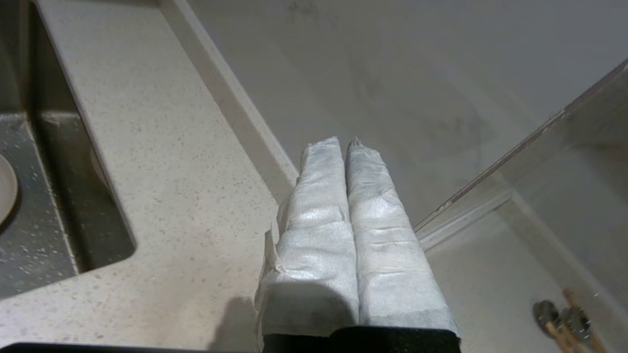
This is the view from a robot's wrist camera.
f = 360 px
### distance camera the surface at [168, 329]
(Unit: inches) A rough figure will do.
Estimated at 12 inches.

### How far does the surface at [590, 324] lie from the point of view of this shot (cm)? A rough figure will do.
Maybe 58 centimeters.

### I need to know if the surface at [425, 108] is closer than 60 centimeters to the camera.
yep

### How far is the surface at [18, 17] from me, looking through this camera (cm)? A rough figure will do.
The surface at [18, 17] sits about 50 centimeters away.

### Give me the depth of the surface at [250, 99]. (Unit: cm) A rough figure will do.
Somewhere near 47 centimeters.

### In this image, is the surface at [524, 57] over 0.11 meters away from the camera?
yep

